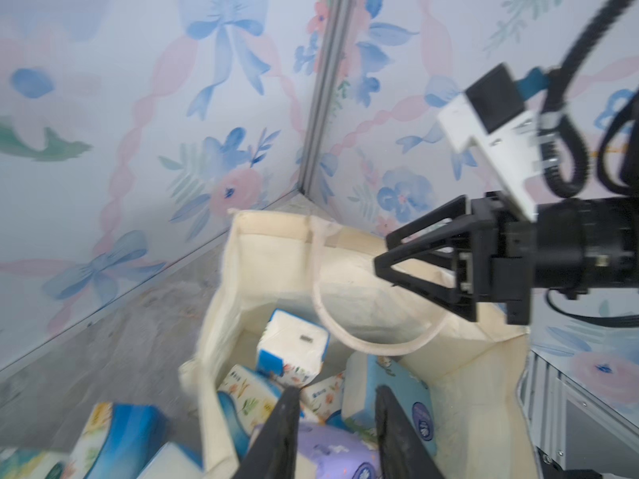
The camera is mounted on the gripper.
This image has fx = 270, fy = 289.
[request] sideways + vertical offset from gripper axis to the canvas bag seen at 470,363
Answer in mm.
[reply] 172 right / 200 down
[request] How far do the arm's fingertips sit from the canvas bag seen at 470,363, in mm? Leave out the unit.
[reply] 321
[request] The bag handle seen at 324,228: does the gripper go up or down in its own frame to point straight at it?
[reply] down
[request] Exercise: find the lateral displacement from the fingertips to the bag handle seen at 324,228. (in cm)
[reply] 1.7 left
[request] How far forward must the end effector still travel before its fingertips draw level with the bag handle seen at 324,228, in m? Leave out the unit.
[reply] 0.231
